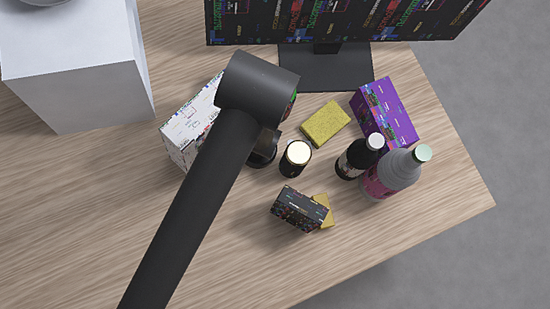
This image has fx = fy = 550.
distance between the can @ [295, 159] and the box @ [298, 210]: 10.9 cm.
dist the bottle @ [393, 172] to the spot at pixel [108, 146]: 60.1 cm.
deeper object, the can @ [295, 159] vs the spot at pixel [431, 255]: The spot at pixel [431, 255].
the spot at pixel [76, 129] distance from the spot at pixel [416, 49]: 156.7 cm.
